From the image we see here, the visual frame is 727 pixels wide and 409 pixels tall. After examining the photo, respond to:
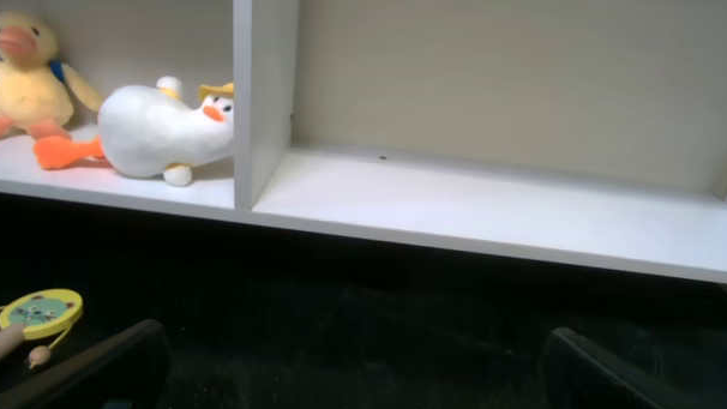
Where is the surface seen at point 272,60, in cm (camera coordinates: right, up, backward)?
(-7.9, 12.5, -34.1)

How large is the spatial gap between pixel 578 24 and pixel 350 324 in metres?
0.392

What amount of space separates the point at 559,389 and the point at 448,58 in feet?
1.355

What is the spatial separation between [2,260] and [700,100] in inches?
29.41

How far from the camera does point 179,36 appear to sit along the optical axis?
416 millimetres

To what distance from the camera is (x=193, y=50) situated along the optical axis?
0.422 meters

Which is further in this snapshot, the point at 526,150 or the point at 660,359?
the point at 526,150

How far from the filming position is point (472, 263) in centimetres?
45.3

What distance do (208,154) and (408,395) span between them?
249mm

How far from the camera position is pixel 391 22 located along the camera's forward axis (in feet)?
1.411

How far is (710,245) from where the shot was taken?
14.38 inches

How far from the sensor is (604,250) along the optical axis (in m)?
0.332

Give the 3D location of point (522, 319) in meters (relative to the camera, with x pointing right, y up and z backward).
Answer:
(0.151, -0.110, -0.375)

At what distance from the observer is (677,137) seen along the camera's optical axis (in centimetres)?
47.0

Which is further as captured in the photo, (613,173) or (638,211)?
(613,173)

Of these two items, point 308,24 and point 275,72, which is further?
point 308,24

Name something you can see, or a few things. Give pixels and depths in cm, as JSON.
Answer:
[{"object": "white plush duck", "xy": [166, 127], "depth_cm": 31.8}, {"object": "white shelf", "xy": [478, 206], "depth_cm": 37.7}, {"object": "yellow plush duck", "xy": [23, 68], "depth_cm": 36.6}]

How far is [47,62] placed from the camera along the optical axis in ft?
1.268
